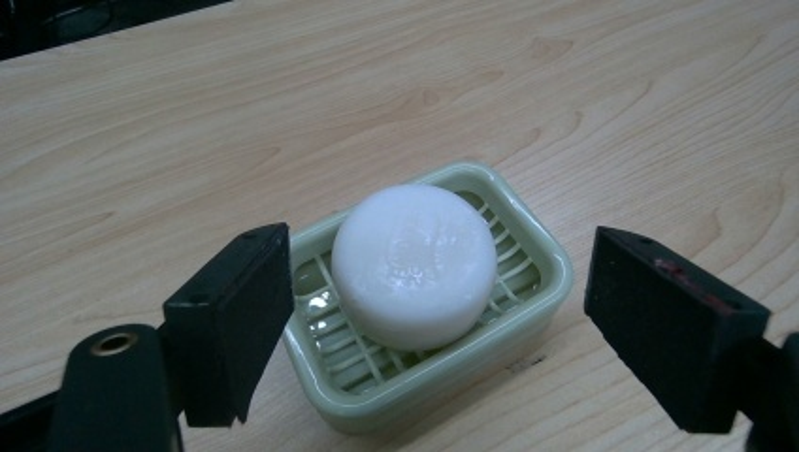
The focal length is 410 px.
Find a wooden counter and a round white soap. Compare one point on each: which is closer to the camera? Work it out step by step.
Wooden counter: at (189, 142), depth: about 25.4 cm
Round white soap: at (415, 262), depth: about 15.2 cm
Comparison: 15.2 < 25.4
Closer: round white soap
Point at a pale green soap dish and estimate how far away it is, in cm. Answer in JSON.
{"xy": [538, 283], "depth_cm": 18.5}
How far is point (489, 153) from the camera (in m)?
0.25
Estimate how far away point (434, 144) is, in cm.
25.4
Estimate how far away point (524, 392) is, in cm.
17.8
